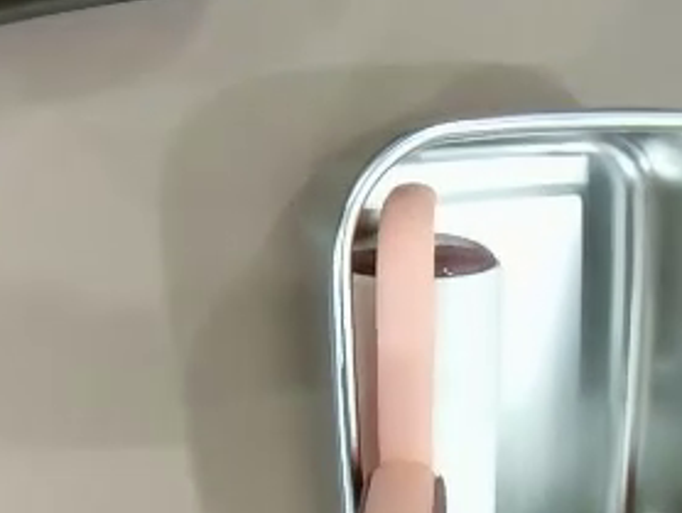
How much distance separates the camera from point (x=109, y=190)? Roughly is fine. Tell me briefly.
Point (x=109, y=190) appears at a camera distance of 22 cm.
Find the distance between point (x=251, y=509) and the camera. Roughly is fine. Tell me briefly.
Measured from the camera, point (x=251, y=509) is 25 cm away.
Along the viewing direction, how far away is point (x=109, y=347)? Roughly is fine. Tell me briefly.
In this image, the depth of point (x=109, y=347) is roughly 23 cm.
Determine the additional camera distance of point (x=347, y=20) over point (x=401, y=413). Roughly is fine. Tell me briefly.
How much farther point (x=347, y=20) is than point (x=401, y=413) from the camera: 4 cm.
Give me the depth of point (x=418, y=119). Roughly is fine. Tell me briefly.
From where the picture was taken, point (x=418, y=119) is about 25 cm away.
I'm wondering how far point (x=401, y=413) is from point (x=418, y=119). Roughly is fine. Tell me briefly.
The estimated distance from point (x=401, y=413) to point (x=418, y=119) is 9 cm.
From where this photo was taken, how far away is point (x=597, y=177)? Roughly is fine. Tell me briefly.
Point (x=597, y=177) appears at a camera distance of 27 cm.
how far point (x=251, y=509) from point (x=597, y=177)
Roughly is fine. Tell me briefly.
A straight line from point (x=251, y=509) to point (x=597, y=177) would be 14 cm long.
